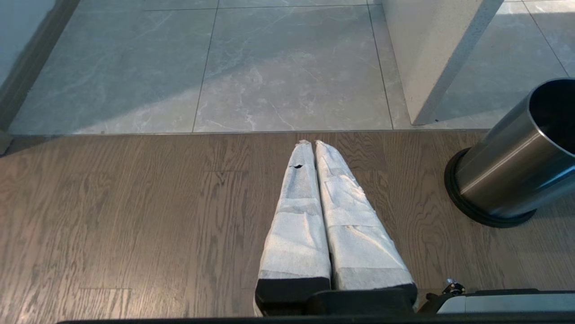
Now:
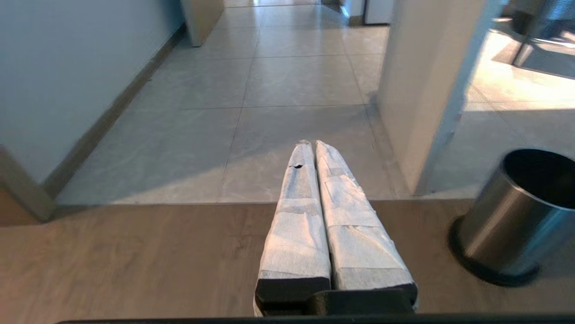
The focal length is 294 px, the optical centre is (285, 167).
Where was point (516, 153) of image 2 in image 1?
[546, 86]
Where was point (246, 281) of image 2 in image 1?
[229, 221]
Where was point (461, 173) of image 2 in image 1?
[472, 97]
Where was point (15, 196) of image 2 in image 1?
out of view
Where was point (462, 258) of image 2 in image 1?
[457, 197]
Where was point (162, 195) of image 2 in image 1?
[131, 123]
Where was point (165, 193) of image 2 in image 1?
[134, 121]
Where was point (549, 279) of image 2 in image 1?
[543, 219]
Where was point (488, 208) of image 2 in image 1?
[499, 151]
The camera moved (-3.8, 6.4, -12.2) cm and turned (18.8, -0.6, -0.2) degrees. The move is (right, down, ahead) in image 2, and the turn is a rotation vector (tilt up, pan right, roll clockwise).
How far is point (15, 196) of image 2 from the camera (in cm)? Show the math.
In image 1: out of view, so can't triangulate
Depth ≈ 87.5 cm
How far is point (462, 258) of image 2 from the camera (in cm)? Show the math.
In image 1: (457, 197)
Lens distortion: small
Without the rotation = (457, 197) rotated by (-18.8, 0.6, 0.2) degrees = (478, 303)
Disparity in y = 303 − 258 = 45 px
Pixels from centre = 303 − 167 = 136 px
Depth = (focal length × move down − pixels from centre × move ahead) ÷ disparity = (294 × 6.4 − 136 × (-12.2)) ÷ 45 = (1881.6 − (-1659.2)) ÷ 45 = 3540.8 ÷ 45 = 78.7 cm
